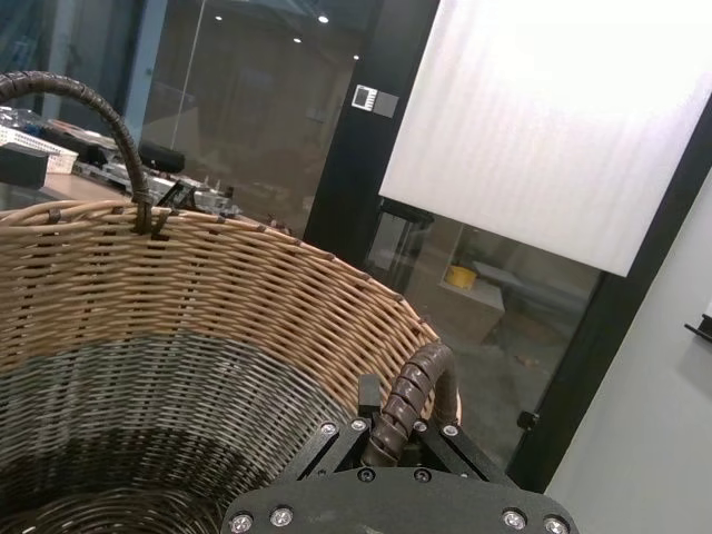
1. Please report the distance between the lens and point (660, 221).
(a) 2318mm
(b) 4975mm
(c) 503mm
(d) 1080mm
d
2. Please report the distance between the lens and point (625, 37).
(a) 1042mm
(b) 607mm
a
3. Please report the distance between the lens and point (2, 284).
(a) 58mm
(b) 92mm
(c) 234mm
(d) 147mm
c
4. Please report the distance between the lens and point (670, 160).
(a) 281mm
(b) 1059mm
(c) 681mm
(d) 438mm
b
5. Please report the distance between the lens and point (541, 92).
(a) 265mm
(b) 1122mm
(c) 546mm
b
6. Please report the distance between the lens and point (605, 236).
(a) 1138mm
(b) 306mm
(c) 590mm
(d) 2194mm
a
